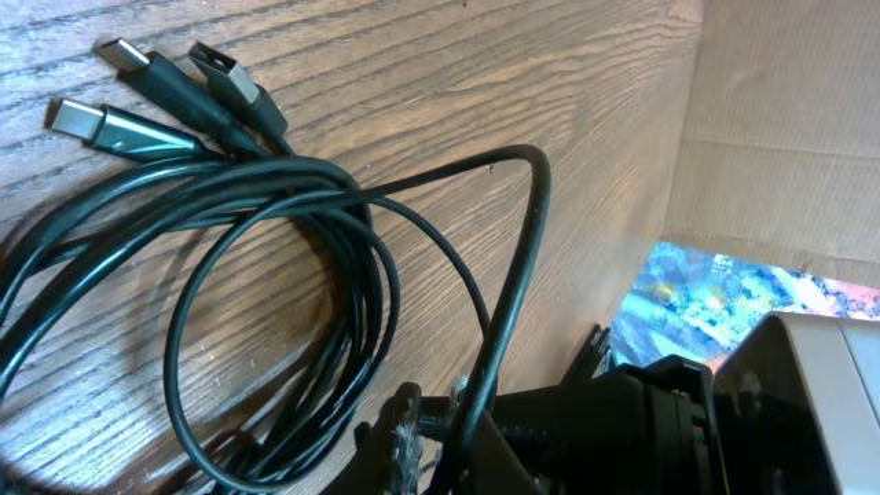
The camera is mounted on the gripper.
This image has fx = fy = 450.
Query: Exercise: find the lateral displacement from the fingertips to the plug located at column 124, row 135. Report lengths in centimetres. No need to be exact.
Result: It comes to 7 centimetres left.
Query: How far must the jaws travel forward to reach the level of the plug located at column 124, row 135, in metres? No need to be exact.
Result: The plug located at column 124, row 135 is 0.03 metres ahead.
